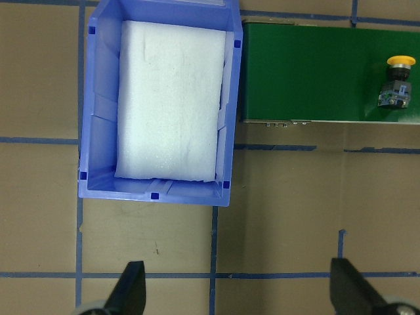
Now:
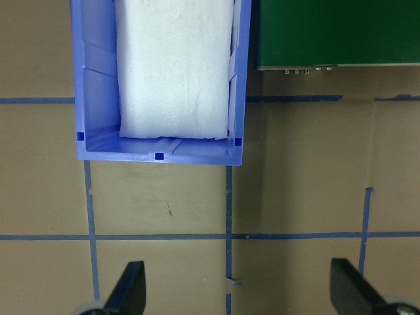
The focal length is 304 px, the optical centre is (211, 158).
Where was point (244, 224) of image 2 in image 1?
[228, 263]
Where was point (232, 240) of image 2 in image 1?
[216, 279]
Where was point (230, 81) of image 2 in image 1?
[218, 130]
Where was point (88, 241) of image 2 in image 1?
[74, 279]
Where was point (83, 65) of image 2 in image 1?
[92, 113]
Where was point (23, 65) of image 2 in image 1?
[28, 108]
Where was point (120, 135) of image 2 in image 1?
[115, 175]
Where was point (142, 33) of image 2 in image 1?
[142, 86]
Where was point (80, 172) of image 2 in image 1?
[72, 209]
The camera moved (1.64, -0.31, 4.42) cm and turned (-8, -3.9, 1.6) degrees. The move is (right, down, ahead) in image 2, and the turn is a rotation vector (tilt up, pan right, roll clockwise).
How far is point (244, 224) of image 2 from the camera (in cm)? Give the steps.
In image 1: (228, 263)
Lens distortion: small
Corrected for the turn = (228, 263) rotated by (8, 3.9, -1.6) degrees = (250, 217)
Disparity in y = 217 - 224 = -7 px, too small to triangulate
Depth: about 53.6 cm
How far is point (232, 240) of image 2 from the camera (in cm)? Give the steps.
In image 1: (216, 279)
Lens distortion: small
Corrected for the turn = (216, 279) rotated by (8, 3.9, -1.6) degrees = (239, 232)
Disparity in y = 232 - 240 = -8 px, too small to triangulate
Depth: about 54.1 cm
